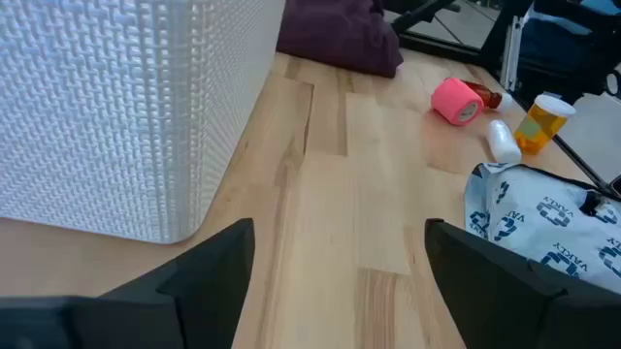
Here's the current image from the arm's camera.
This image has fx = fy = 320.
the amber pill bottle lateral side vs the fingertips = right
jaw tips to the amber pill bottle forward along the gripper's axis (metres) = 0.307
